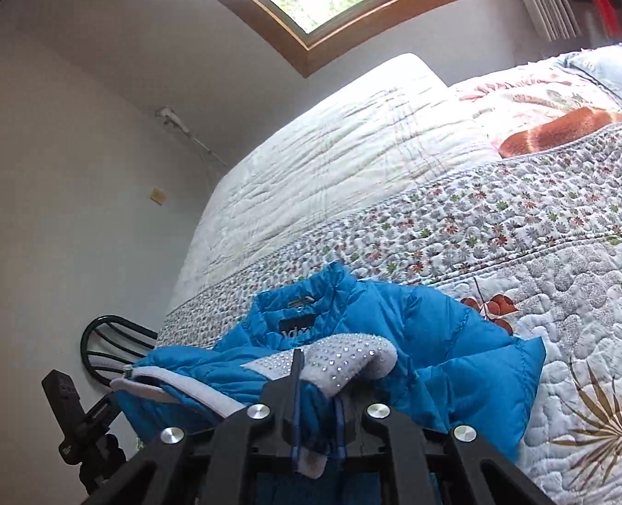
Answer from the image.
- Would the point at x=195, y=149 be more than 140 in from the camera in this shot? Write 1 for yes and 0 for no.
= 0
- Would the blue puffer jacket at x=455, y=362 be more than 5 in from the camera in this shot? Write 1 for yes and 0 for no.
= 1
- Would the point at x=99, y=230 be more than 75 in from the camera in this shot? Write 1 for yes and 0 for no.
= 0
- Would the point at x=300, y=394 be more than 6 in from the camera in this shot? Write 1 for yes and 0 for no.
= 0
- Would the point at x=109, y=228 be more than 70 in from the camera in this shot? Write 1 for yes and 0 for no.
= 0
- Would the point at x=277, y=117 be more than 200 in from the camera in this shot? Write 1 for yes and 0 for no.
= 0
